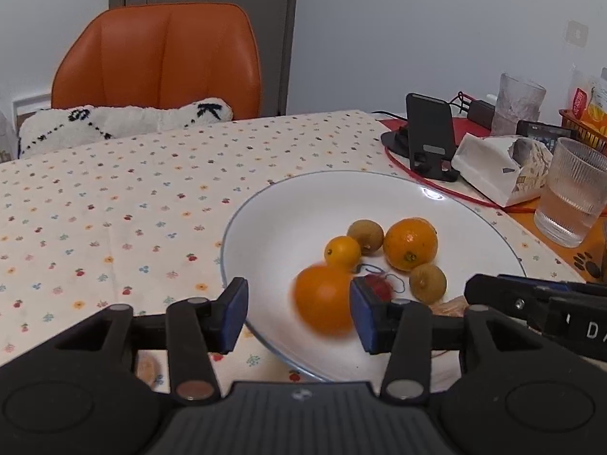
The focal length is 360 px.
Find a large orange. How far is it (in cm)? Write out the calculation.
Position in the image: (410, 243)
Edge pixels: (384, 256), (436, 231)
Size in pixels = sqrt((436 - 384)^2 + (256 - 231)^2) = 58 px
True size ≈ 4.1 cm
Distance = focal length * true size / size in pixels = 360 * 4.1 / 58 = 25.4 cm
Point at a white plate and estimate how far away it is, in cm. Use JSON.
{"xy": [284, 216], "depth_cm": 26.6}
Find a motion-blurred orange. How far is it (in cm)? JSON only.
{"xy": [324, 304], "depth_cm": 19.2}
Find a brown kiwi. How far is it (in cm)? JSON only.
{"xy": [365, 236], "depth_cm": 25.3}
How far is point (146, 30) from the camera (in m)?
0.66
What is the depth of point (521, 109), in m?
0.44
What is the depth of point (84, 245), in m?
0.25
